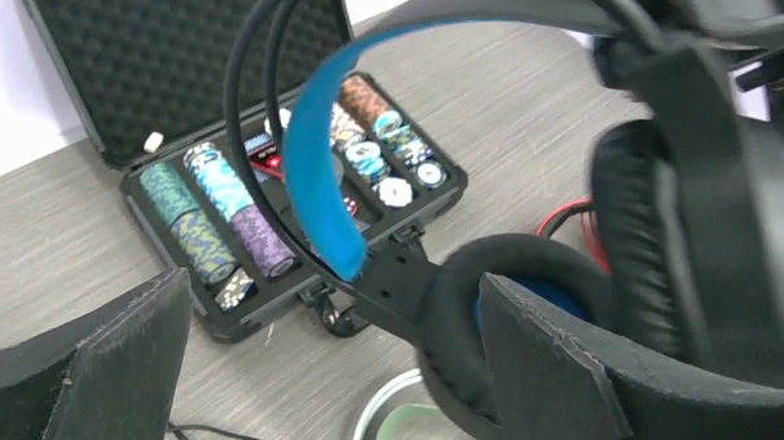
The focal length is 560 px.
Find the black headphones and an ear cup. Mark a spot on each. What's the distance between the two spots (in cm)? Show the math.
Black headphones: at (715, 295), depth ≈ 15.6 cm
Ear cup: at (647, 322), depth ≈ 16.4 cm
Offset across the image ≈ 1.7 cm
Depth offset = 16.4 - 15.6 = 0.8 cm
Total distance = sqrt(offset across the image^2 + depth offset^2) = sqrt(1.7^2 + 0.8^2) = 1.9 cm
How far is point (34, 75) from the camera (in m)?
0.592
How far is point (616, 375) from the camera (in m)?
0.076
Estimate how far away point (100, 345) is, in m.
0.095
